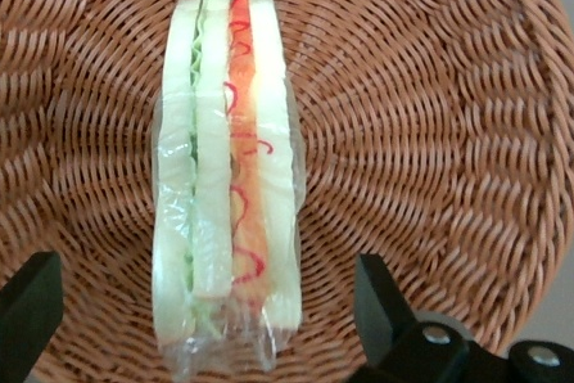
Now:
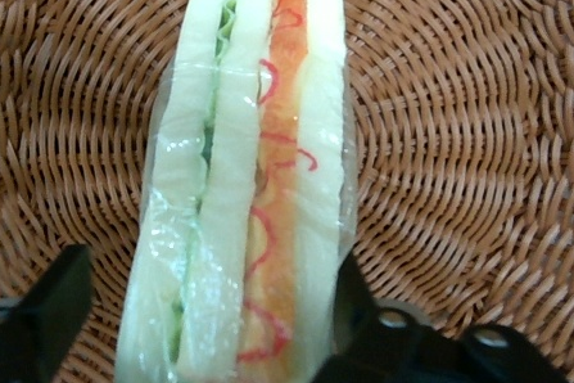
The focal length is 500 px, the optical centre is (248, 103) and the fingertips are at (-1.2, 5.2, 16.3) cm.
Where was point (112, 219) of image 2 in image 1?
[134, 228]
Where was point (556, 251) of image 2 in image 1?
[490, 195]
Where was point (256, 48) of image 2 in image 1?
[219, 74]
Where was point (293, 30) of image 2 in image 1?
[244, 57]
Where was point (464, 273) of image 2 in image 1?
[425, 227]
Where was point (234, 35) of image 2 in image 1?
[202, 68]
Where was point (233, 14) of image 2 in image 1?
[199, 53]
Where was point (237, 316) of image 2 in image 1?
[228, 256]
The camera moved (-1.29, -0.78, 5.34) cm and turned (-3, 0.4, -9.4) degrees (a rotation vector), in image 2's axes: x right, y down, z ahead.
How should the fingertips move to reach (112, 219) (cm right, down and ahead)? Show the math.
Same point in image 1: (134, 228)
Lens distortion: small
Without the rotation = (134, 228) rotated by (3, -0.4, 9.4) degrees = (115, 181)
Disparity in y = 181 - 219 = -38 px
Pixels from centre = 181 - 103 = 78 px
Depth = (focal length * move down - pixels from centre * move ahead) / disparity = (500 * (-0.78) - 78 * 5.34) / (-38) = (-390 - 416.52) / (-38) = -806.52 / (-38) = 21.2 cm
Right of the camera = (x - centre x) * depth / focal length = (112 - 248) * 21.2 / 500 = -5.8 cm
Down from the camera = (y - centre y) * depth / focal length = (219 - 103) * 21.2 / 500 = 4.9 cm
Offset = (right, down, depth) - fingertips = (-5.8, 4.9, 21.2) - (-1.2, 5.2, 16.3) = (-4.6, -0.3, 4.9) cm
Would closing now pinch that exact spot? no
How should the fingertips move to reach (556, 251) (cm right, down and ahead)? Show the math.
Same point in image 1: (490, 195)
Lens distortion: small
Without the rotation = (490, 195) rotated by (3, -0.4, 9.4) degrees = (467, 205)
Disparity in x = 467 - 556 = -89 px
Pixels from centre = 467 - 248 = 219 px
Depth = (focal length * move right - pixels from centre * move ahead) / disparity = (500 * (-1.29) - 219 * 5.34) / (-89) = (-645 - 1169.46) / (-89) = -1814.46 / (-89) = 20.4 cm
Right of the camera = (x - centre x) * depth / focal length = (556 - 248) * 20.4 / 500 = 12.6 cm
Down from the camera = (y - centre y) * depth / focal length = (251 - 103) * 20.4 / 500 = 6.0 cm
Offset = (right, down, depth) - fingertips = (12.6, 6.0, 20.4) - (-1.2, 5.2, 16.3) = (13.8, 0.8, 4.1) cm
Would closing now pinch that exact spot? no
